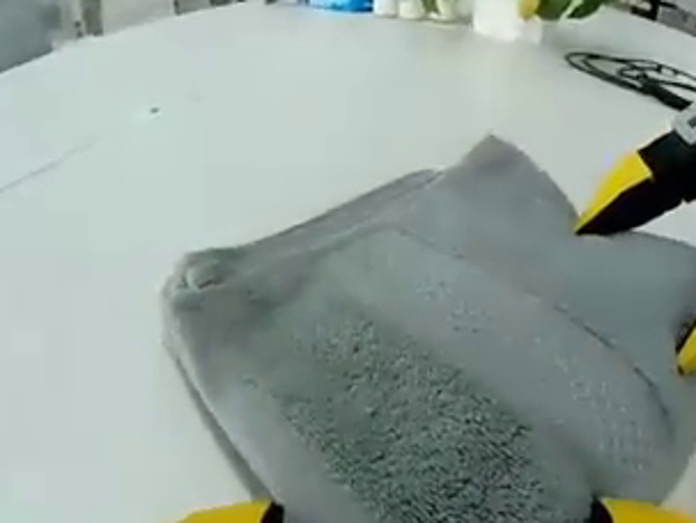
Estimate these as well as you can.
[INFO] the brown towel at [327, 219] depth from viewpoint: not in frame
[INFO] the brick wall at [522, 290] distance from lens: not in frame
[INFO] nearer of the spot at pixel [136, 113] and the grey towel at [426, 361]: the grey towel at [426, 361]
